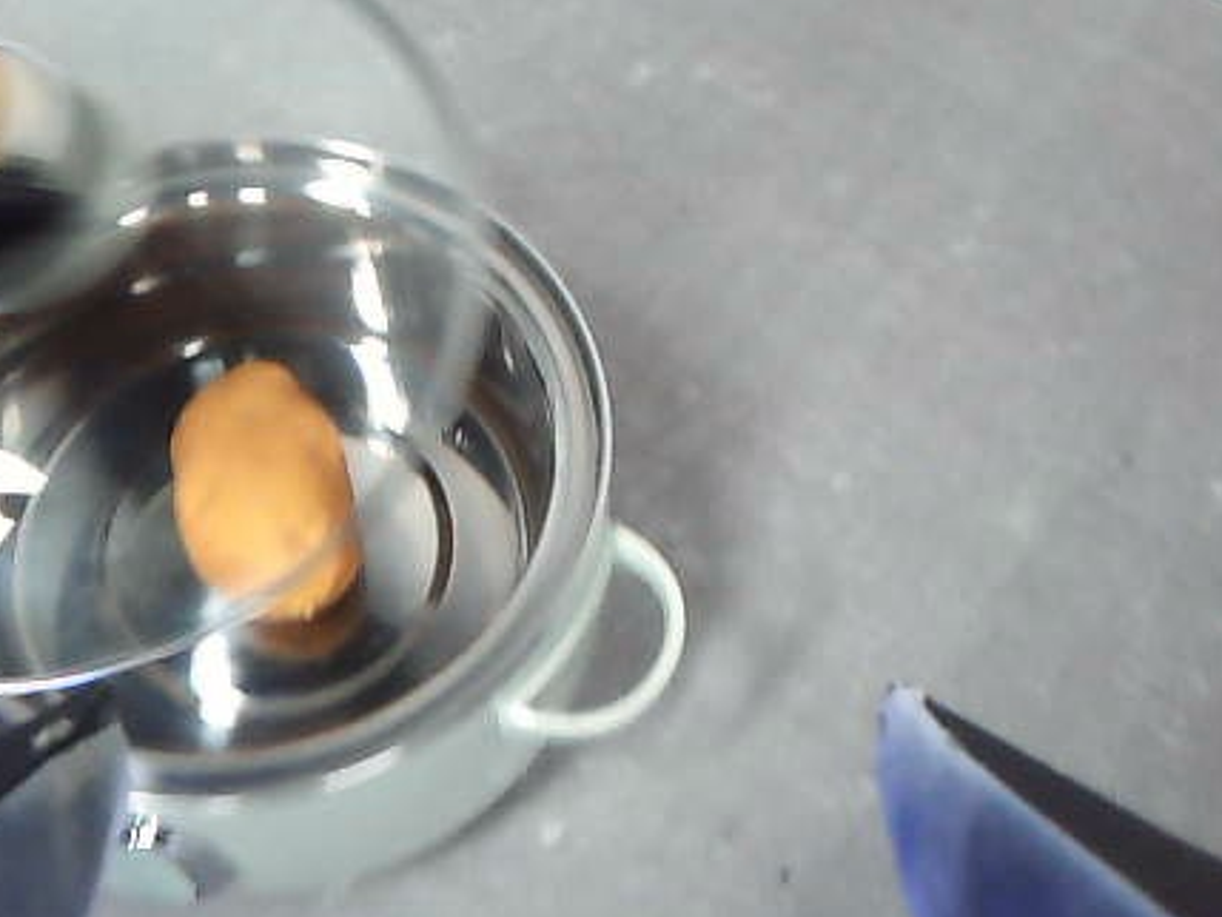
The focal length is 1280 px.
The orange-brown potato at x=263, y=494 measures 59 millimeters across.
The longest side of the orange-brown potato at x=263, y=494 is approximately 90 millimeters.
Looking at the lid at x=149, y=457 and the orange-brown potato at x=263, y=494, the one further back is the lid.
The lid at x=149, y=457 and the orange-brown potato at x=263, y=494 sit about 86 millimeters from each other.
